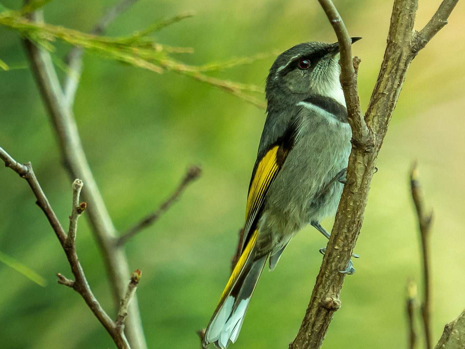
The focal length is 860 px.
Please, the length of the bird located at 288,173? 13.5cm.
